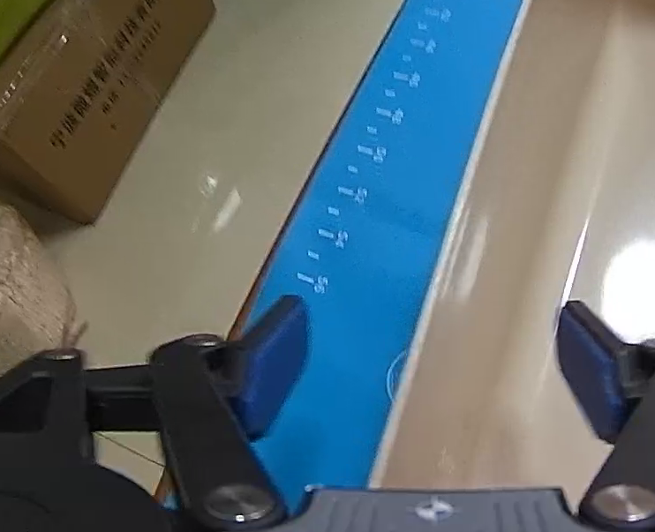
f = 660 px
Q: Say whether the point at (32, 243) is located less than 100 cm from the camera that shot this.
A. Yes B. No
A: A.
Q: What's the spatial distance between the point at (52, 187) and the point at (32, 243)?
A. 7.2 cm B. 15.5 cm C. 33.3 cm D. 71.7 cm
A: A.
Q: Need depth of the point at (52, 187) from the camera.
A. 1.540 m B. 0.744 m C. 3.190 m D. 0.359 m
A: B.
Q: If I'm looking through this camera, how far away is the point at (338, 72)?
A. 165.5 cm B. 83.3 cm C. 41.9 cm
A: B.
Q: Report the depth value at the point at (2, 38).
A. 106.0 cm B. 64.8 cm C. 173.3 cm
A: B.
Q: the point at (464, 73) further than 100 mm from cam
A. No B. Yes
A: B.
